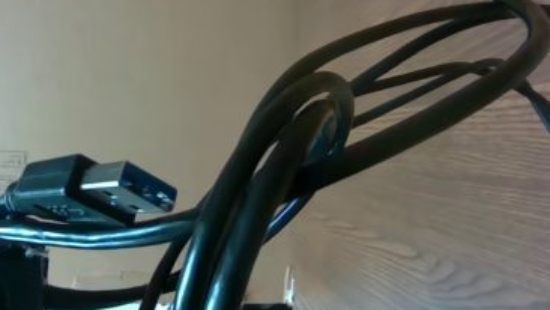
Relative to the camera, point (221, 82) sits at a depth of 38.5 in.
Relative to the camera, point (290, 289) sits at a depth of 39.8 in.
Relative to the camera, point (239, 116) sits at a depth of 38.9 in.
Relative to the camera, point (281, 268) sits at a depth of 39.8 in.
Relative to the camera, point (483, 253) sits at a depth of 18.3 in.
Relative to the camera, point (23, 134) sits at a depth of 34.6 in.
